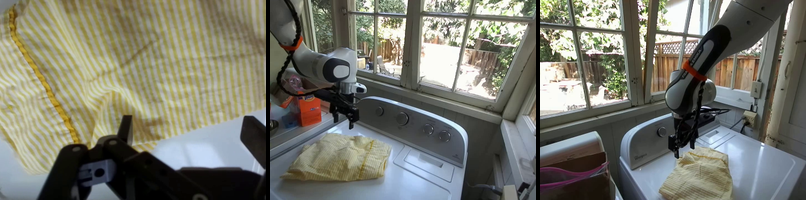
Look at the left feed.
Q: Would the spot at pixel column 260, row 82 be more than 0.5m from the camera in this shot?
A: No
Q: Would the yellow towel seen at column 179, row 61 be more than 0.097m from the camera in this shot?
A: Yes
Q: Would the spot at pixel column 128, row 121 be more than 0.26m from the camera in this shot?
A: No
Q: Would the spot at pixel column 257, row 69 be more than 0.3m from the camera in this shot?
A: No
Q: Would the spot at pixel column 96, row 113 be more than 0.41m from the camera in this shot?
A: No
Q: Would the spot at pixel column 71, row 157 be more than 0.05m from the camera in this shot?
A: Yes
